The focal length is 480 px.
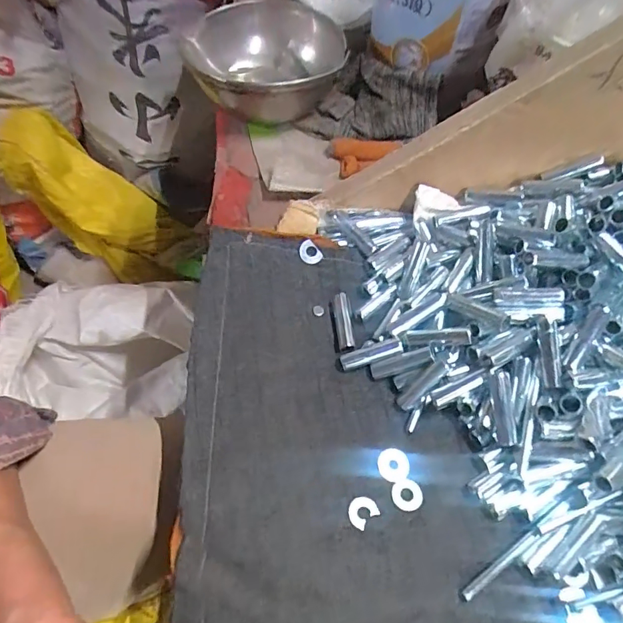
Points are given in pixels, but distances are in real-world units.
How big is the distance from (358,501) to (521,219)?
0.244 m

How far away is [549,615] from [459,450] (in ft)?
0.317

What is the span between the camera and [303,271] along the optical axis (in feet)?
1.195

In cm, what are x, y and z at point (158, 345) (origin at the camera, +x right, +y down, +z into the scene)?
(-24.4, 5.4, 75.9)

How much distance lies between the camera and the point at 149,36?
0.766 m

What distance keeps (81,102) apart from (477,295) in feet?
2.483

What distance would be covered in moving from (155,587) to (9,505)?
14.0 centimetres

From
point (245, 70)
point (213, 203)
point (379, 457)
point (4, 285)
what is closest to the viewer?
point (379, 457)

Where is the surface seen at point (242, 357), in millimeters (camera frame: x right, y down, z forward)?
(-48, 32, 333)

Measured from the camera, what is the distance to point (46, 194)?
0.772 m

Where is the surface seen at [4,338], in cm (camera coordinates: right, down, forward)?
(-42.6, 3.7, 66.1)

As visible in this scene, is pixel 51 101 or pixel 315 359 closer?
pixel 315 359

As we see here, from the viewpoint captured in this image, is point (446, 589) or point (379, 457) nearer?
point (446, 589)

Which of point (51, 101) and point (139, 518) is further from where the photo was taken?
point (51, 101)

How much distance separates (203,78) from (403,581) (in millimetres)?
405

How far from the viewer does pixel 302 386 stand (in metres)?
0.326

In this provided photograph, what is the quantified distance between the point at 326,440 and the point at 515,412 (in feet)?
0.399

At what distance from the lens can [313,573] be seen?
10.49 inches

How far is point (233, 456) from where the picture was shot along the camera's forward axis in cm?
29.4

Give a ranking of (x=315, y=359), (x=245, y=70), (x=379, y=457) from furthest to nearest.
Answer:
(x=245, y=70) > (x=315, y=359) > (x=379, y=457)

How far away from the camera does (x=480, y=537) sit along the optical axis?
0.924 ft

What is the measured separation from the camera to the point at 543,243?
0.341 m

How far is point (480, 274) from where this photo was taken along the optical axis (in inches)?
13.72
